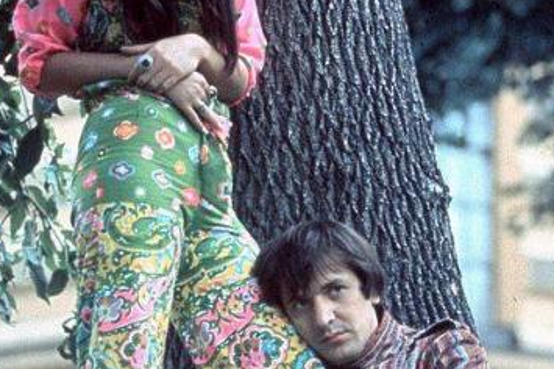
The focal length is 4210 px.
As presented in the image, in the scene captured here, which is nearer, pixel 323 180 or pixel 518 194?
pixel 323 180

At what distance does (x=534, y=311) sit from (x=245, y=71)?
85.5 feet

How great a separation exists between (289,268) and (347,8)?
1921mm

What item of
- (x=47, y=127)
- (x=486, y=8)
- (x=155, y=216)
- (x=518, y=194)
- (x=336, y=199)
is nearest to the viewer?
(x=155, y=216)

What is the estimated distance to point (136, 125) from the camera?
9.29 m

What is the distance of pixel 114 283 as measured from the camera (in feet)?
30.0

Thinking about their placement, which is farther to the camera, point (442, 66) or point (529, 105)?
point (529, 105)

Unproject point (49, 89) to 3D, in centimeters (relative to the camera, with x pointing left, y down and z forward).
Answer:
(52, -22, 959)

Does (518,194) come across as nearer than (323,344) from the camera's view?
No

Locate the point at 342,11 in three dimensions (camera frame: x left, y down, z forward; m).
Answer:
(-0.17, -0.46, 11.13)

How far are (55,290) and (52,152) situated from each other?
537mm

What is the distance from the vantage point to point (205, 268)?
9.49m

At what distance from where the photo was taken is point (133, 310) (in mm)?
9096

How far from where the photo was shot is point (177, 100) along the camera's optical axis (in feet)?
30.5

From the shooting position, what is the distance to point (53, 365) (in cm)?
3132

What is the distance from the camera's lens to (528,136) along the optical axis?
29.4 metres

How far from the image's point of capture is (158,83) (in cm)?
929

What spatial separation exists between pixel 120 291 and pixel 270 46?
2.00 metres

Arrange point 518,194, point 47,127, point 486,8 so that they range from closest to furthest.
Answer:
point 47,127 < point 486,8 < point 518,194

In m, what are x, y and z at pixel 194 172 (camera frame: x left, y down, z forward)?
(0.19, -0.03, 9.42)

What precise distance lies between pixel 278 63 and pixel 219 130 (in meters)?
1.47

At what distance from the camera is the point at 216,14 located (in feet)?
31.5

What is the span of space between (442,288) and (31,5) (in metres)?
1.78
